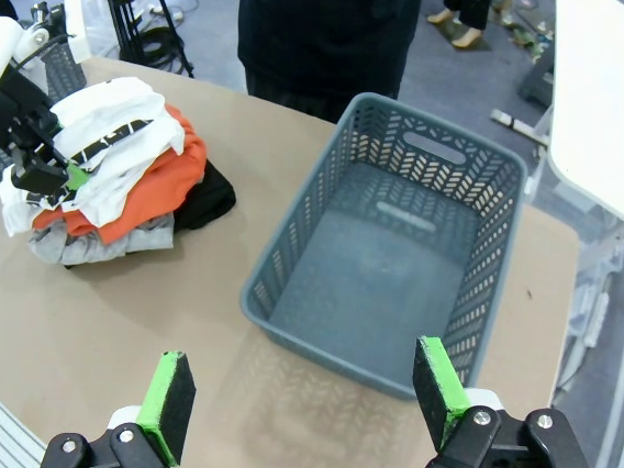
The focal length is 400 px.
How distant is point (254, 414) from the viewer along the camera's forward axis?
1.351 ft

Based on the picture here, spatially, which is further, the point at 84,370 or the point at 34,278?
the point at 34,278

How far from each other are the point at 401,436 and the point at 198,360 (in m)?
0.250

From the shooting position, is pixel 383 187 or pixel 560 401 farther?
pixel 560 401

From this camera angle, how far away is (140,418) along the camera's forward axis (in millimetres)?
95

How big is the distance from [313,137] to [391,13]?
0.854ft

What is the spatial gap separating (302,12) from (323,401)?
58.9 centimetres

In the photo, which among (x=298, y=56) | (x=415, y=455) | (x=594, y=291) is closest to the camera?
(x=415, y=455)

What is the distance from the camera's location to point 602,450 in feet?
3.640

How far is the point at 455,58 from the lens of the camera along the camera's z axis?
79.34 inches

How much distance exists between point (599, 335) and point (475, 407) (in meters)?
1.724

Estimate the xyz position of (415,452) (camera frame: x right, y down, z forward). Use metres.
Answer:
(0.117, 0.246, 0.396)

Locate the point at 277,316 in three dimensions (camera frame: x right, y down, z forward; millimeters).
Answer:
(-41, 96, 459)

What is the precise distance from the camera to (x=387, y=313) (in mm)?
465

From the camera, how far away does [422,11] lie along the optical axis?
2204 millimetres

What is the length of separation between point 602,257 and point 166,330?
96.8 cm

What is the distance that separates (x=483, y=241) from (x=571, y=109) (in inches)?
18.19

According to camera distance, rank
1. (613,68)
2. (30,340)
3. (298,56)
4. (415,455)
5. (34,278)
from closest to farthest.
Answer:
1. (415,455)
2. (30,340)
3. (34,278)
4. (298,56)
5. (613,68)

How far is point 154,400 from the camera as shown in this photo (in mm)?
102

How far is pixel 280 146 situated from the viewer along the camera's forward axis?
1.890 ft

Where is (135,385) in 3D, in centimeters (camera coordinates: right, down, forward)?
(-21.1, 17.7, 41.9)

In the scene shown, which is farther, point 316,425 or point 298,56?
point 298,56

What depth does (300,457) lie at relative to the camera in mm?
392
